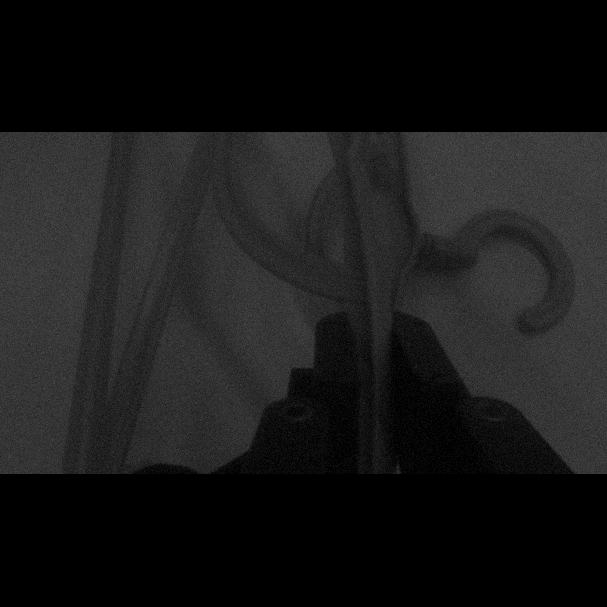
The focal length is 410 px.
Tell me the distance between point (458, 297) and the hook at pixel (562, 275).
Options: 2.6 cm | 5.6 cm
5.6 cm
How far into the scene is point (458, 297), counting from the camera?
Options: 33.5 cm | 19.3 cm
19.3 cm
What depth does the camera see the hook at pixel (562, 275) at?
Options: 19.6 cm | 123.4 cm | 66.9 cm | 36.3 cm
19.6 cm
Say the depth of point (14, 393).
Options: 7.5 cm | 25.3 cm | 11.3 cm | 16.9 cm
16.9 cm
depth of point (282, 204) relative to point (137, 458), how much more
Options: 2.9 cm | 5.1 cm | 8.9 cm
5.1 cm
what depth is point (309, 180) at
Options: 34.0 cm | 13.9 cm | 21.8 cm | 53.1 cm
21.8 cm
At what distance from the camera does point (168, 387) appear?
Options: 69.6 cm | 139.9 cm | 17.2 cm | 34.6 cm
17.2 cm
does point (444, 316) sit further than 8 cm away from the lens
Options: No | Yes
Yes
